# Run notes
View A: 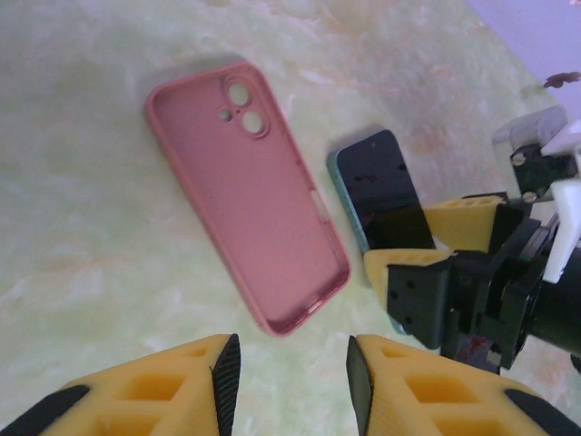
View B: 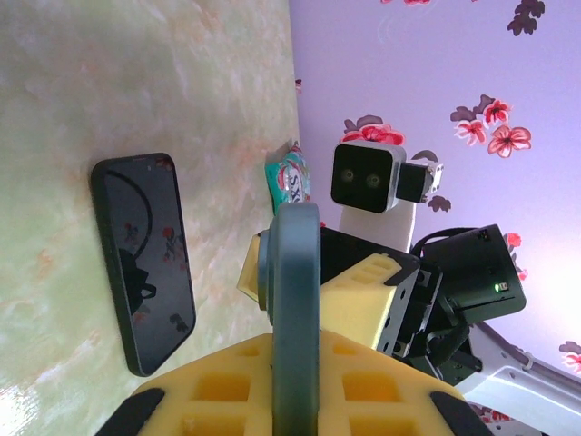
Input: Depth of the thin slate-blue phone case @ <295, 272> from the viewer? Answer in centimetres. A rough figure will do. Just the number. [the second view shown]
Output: 6
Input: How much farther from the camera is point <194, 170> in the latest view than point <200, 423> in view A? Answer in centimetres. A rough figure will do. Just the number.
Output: 26
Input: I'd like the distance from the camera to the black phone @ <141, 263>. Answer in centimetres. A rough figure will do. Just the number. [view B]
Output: 24
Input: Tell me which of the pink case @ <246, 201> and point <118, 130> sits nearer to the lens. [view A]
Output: point <118, 130>
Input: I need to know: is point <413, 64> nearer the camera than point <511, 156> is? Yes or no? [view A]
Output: No
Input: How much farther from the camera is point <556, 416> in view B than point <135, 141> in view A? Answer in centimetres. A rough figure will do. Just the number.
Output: 14
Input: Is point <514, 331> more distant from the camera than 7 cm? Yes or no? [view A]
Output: Yes
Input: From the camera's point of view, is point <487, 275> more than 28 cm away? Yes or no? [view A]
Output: No
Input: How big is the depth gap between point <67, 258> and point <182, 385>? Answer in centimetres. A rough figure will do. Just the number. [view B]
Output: 13
